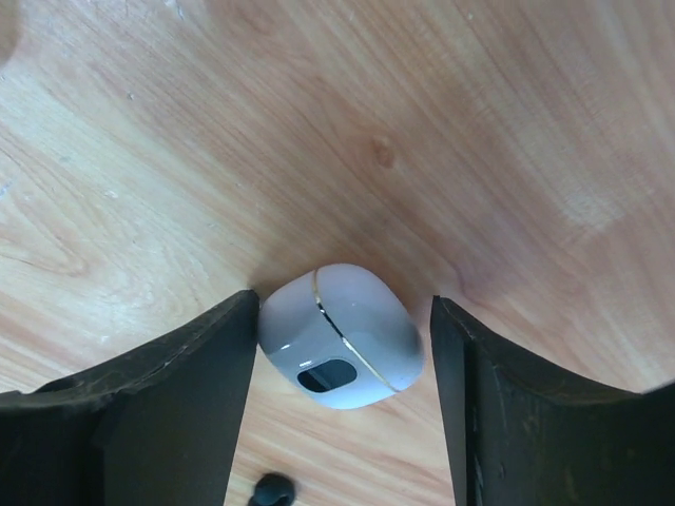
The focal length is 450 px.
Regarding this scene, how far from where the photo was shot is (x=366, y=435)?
20.0cm

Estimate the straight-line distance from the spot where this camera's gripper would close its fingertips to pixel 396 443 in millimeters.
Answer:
90

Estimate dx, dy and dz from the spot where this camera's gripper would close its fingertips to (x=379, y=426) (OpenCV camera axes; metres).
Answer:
(0.016, 0.058, 0.046)

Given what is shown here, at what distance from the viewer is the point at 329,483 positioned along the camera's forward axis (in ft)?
0.73

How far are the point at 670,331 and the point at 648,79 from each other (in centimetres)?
10.1

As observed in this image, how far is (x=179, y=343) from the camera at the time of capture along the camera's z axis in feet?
0.33

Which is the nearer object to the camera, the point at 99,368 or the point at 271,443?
the point at 99,368

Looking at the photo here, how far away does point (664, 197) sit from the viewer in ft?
0.43

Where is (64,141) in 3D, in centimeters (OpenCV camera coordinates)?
(-7.2, -2.9, 12.2)

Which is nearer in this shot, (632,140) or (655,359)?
(632,140)

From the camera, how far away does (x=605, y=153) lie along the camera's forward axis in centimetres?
12.2

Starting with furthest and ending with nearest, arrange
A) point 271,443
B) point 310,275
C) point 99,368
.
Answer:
point 271,443, point 310,275, point 99,368

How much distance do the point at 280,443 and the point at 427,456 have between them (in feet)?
0.23

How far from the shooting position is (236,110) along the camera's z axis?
0.383 ft

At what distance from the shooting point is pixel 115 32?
0.11m

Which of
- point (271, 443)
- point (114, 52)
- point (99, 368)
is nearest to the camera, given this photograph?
point (99, 368)

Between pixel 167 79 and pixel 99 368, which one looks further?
pixel 167 79

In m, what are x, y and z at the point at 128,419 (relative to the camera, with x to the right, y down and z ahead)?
(-0.032, 0.025, 0.070)

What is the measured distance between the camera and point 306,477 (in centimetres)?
21.9

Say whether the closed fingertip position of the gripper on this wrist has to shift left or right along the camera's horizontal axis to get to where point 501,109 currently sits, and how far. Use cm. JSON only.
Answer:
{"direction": "right", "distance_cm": 4.1}

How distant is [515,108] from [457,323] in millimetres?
58

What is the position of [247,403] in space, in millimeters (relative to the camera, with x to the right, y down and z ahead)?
(-36, 61, 186)

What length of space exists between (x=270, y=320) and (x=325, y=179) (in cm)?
4.5

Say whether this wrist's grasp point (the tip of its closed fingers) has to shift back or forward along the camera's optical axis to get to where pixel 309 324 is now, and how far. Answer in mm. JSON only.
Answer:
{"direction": "back", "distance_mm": 21}

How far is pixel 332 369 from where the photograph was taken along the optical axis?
13.2 centimetres

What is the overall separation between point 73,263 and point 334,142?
9.1 cm

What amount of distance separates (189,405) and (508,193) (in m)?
0.10
